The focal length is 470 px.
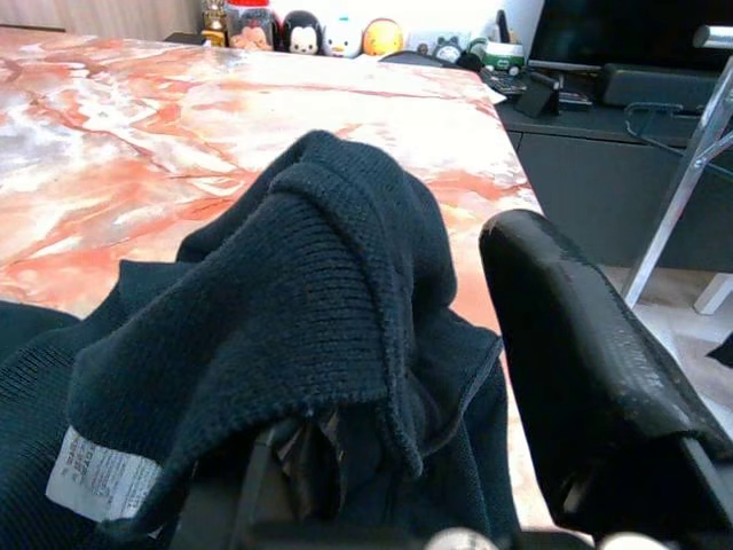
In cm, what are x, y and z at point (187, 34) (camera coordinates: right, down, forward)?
(-42.9, -56.0, 111.4)

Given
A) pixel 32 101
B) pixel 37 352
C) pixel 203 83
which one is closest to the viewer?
pixel 37 352

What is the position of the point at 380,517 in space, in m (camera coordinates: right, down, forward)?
(0.004, 0.060, 0.111)

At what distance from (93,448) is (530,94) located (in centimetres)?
111.2

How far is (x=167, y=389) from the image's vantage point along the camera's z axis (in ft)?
0.250

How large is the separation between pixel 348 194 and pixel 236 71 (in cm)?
62.0

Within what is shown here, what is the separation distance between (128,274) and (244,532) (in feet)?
0.328

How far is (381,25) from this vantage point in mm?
1202

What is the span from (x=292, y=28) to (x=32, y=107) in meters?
0.826

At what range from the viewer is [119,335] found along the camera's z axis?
0.269 feet

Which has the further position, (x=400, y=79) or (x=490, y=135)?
(x=400, y=79)

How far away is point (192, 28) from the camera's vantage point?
1160 mm

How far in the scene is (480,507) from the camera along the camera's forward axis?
0.120m

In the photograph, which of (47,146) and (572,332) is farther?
(47,146)

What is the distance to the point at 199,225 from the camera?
30.3cm

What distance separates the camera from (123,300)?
131mm

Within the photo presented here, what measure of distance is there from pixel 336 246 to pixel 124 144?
406 millimetres

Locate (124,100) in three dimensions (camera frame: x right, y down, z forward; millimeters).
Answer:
(-254, -176, 488)

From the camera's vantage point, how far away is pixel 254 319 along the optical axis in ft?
0.207

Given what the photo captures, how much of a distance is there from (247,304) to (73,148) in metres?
0.408

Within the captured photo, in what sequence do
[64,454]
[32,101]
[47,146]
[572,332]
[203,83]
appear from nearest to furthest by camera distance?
[572,332] → [64,454] → [47,146] → [32,101] → [203,83]

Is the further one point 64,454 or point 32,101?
point 32,101

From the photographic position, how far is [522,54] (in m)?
1.127
